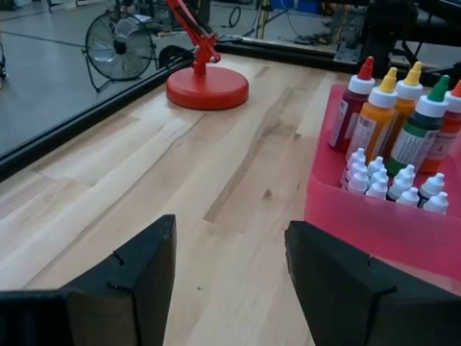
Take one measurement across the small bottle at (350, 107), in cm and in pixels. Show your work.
Real size ≈ 12.4 cm
Edge pixels: (334, 147), (372, 58)
Size in the image = √((372 − 334)² + (147 − 58)²) = 97 px
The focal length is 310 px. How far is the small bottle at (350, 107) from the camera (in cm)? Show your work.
Depth = focal length × real size / size in the image = 310 × 12.4 / 97 = 39.6 cm
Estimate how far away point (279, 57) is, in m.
0.779
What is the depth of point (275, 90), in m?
0.625
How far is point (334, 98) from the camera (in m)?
0.462
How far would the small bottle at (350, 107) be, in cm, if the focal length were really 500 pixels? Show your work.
Depth = focal length × real size / size in the image = 500 × 12.4 / 97 = 63.9 cm
